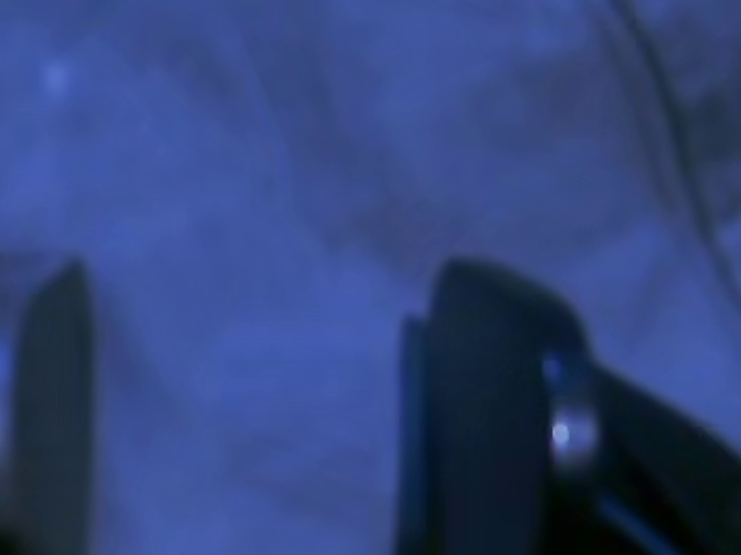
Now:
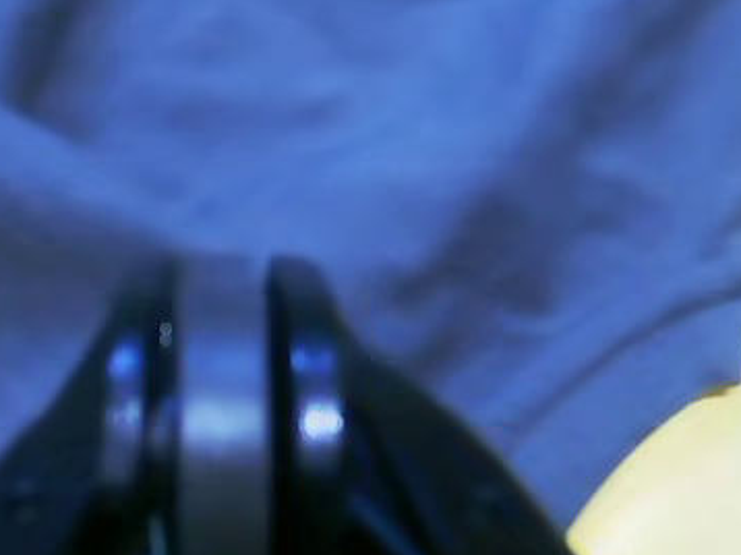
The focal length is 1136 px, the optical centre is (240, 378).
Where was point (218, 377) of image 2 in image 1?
moved
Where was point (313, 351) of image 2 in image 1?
on the gripper
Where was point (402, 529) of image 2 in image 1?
on the gripper
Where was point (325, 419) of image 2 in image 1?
on the gripper
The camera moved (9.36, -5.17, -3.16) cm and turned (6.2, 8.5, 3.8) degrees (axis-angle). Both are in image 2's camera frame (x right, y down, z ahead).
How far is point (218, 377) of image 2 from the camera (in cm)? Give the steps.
Same point in image 1: it moved, so can't triangulate
Estimated depth ≈ 9.3 cm
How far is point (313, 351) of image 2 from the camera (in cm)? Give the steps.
Same point in image 1: it moves with the camera, so can't triangulate
Estimated depth ≈ 9.5 cm
